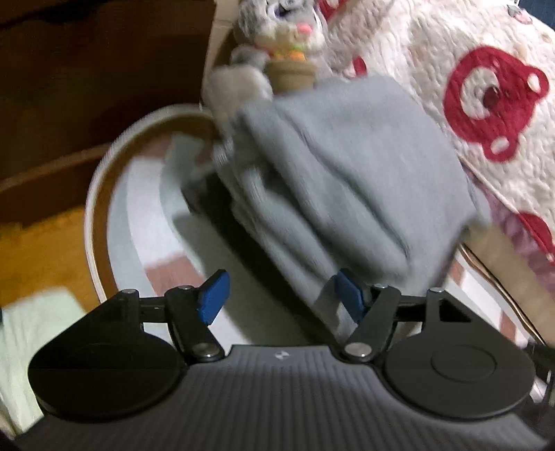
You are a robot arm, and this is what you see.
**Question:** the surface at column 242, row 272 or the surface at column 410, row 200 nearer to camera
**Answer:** The surface at column 410, row 200

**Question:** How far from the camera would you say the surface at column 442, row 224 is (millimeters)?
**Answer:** Around 184 millimetres

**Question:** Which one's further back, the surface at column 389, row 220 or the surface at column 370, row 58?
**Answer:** The surface at column 370, row 58

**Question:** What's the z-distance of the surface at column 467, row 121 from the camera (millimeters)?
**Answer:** Around 396 millimetres

